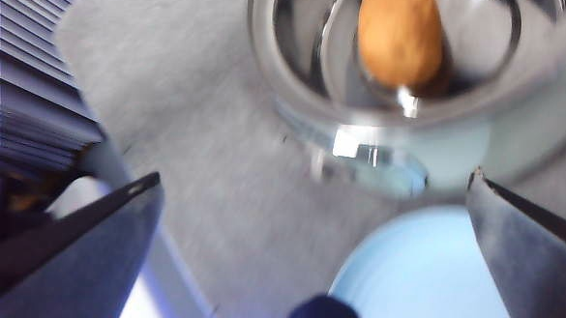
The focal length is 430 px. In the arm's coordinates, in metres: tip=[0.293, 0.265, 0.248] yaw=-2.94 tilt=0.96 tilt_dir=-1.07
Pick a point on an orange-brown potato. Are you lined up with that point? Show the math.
Orange-brown potato: pixel (399, 29)
Going straight down, the gripper lands at: (434, 283)
Gap right in the picture ≈ 0.011 m, after correcting for the viewing angle (in raw pixels, the point is left of the landing spot)
Gap up in the picture ≈ 0.150 m
Picture right, in the arm's axes = (cos(yaw), sin(yaw)) = (cos(-2.94), sin(-2.94)) = (-0.980, -0.200)
Picture up, in the arm's axes = (-sin(yaw), cos(yaw)) = (0.200, -0.980)
Move = gap right * picture right + gap up * picture up = 0.011 * (-0.980, -0.200) + 0.150 * (0.200, -0.980) = (0.019, -0.149) m
Goal = tip + move = (0.293, 0.265) + (0.019, -0.149) = (0.312, 0.116) m
Length of the move = sqrt(0.019^2 + (-0.149)^2) = 0.150 m
Lined up (within 0.02 m)? 0.150 >= 0.02, so no
